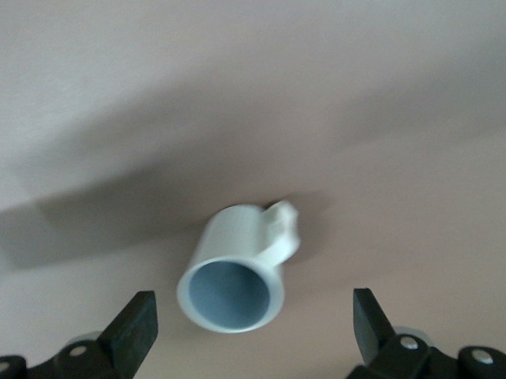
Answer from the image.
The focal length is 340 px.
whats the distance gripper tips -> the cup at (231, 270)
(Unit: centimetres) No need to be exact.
17 cm
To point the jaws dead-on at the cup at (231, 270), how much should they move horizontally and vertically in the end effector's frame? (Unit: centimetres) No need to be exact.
left by 3 cm, then down by 6 cm
